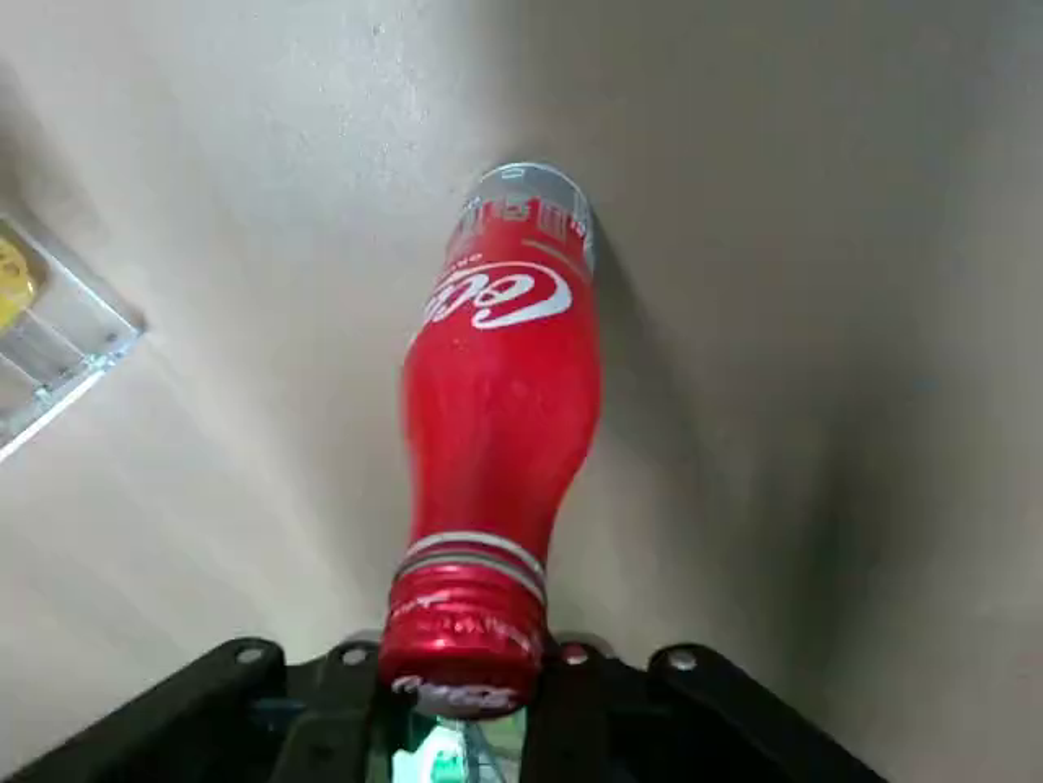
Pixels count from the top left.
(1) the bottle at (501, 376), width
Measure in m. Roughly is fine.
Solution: 0.04
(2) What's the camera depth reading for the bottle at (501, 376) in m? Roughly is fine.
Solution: 0.14
